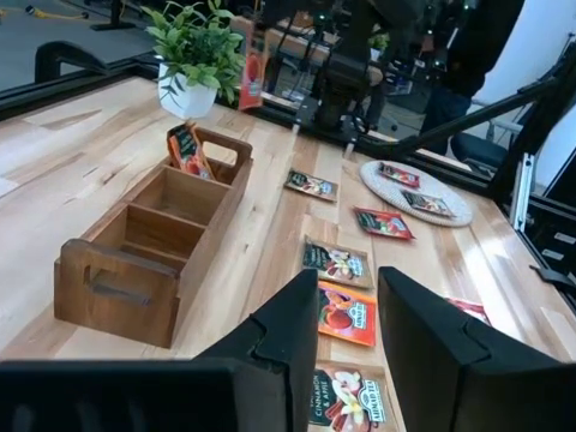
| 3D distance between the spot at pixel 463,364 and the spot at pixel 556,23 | 4.03 metres |
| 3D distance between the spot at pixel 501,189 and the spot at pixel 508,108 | 0.15 metres |
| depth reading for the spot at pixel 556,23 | 3.03 metres |
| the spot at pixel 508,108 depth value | 0.68 metres |
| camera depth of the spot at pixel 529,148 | 0.70 metres |
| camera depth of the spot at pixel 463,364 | 0.06 metres |
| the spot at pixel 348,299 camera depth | 0.36 metres |
